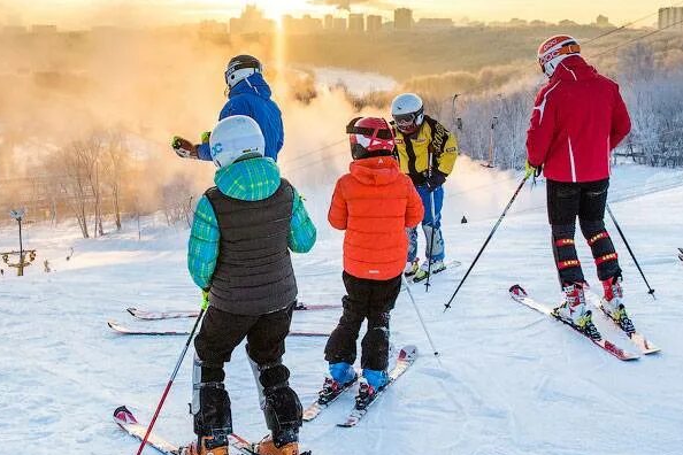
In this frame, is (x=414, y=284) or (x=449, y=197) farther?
(x=449, y=197)

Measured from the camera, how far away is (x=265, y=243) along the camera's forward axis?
12.4ft

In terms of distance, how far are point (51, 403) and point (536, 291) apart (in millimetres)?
4696

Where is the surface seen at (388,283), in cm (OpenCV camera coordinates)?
(28, 35, 477)

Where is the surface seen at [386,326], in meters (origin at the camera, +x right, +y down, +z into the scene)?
(0.28, 0.65, 4.99)

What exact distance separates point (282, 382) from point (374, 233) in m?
1.19

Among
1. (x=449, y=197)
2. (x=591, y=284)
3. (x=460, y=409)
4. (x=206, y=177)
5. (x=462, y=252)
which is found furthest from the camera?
(x=206, y=177)

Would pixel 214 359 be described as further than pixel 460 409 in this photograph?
No

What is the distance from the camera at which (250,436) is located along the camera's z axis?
4.59 metres

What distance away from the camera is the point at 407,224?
4.88m

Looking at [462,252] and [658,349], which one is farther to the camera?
[462,252]

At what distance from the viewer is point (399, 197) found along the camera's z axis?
187 inches

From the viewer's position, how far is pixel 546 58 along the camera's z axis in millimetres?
5913

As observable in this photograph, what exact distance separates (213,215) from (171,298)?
14.4ft

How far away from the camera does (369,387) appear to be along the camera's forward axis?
193 inches

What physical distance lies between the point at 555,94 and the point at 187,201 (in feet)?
192

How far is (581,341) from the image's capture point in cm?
602

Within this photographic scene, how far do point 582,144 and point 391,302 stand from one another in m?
2.17

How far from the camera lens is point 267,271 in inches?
150

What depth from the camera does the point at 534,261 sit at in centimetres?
876

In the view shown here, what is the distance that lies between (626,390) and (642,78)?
7390 cm

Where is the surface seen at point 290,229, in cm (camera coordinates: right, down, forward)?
(-28, 1, 391)

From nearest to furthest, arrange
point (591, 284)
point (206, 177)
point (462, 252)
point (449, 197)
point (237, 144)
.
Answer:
point (237, 144)
point (591, 284)
point (462, 252)
point (449, 197)
point (206, 177)
